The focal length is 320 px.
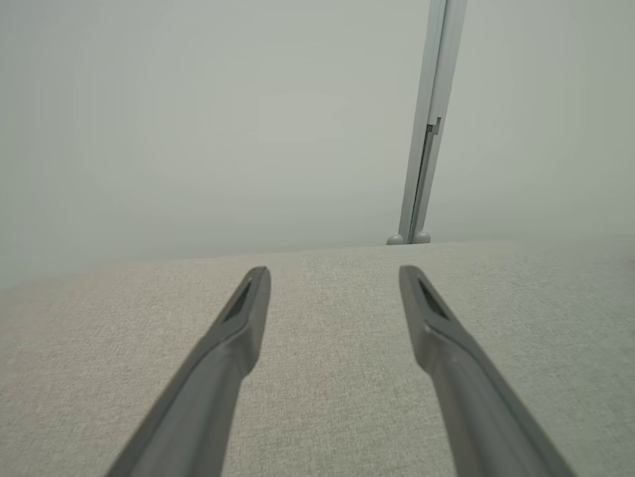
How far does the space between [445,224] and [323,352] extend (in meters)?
0.616

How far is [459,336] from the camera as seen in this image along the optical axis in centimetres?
7.4

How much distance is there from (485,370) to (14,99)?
77.6cm

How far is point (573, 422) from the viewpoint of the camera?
203 mm

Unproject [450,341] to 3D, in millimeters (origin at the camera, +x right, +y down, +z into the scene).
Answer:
(32, 25, 74)

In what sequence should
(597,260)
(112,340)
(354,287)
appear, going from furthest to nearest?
1. (597,260)
2. (354,287)
3. (112,340)

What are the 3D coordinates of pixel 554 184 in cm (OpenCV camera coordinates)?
(59.0, -13.6, 75.5)

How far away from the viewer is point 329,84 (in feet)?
1.992

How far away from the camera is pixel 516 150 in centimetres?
70.6

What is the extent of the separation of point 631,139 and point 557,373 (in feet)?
2.705

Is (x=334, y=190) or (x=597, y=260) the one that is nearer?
(x=597, y=260)

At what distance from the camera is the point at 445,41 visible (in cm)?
60.2

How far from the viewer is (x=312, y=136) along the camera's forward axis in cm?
64.5

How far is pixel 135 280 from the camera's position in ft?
1.270

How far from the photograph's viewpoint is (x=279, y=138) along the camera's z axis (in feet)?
2.101

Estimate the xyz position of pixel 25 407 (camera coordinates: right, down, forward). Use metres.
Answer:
(-0.212, 0.123, 0.233)

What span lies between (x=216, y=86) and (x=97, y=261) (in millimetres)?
442

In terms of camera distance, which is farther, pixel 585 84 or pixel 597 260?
pixel 585 84

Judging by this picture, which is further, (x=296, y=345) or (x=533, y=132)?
(x=533, y=132)

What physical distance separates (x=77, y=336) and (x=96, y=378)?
0.225 feet

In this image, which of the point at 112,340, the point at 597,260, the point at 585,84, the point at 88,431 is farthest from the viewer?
the point at 585,84

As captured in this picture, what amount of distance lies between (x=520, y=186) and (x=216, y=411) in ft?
2.865

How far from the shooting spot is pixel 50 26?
20.48 inches
